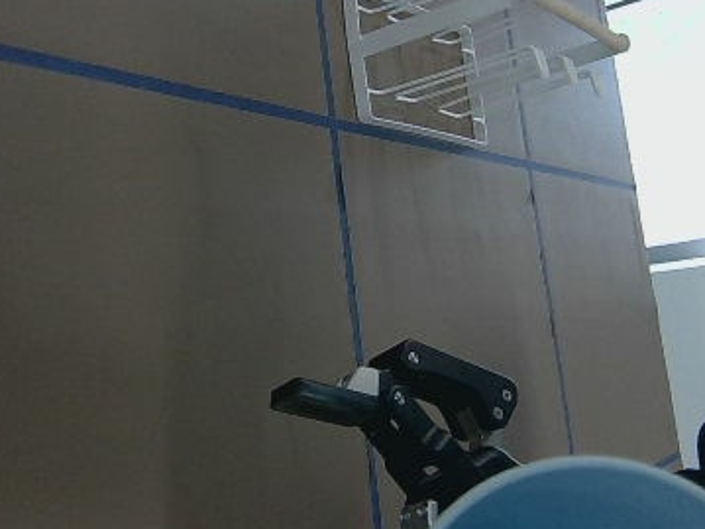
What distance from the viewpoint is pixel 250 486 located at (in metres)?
0.622

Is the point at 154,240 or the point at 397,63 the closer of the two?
the point at 154,240

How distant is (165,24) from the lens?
0.612 meters

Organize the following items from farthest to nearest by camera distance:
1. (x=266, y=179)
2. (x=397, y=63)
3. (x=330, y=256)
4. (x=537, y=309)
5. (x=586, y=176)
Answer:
(x=586, y=176) → (x=537, y=309) → (x=397, y=63) → (x=330, y=256) → (x=266, y=179)

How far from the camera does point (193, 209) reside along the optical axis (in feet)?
2.009

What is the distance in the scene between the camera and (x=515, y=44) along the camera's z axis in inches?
44.20

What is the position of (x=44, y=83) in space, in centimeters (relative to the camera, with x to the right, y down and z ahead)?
(-18.0, -10.5, 52.1)

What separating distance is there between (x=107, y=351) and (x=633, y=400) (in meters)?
0.905

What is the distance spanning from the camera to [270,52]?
0.707 m

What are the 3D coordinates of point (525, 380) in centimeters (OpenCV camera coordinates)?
(18.4, 12.3, 99.6)

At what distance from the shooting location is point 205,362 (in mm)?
602

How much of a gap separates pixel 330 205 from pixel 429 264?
0.505 feet

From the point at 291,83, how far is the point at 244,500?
320 mm

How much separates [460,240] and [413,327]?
138 mm

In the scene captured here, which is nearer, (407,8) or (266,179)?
(266,179)

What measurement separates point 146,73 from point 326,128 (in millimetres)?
201

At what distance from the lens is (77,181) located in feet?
1.748

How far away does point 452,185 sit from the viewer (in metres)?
0.927

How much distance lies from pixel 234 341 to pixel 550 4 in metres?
0.375

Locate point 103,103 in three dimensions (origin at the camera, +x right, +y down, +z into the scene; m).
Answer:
(-0.155, -0.100, 0.558)

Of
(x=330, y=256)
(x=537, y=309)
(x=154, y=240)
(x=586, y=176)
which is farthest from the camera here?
(x=586, y=176)

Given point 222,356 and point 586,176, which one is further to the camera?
point 586,176

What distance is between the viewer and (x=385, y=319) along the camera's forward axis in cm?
78.8
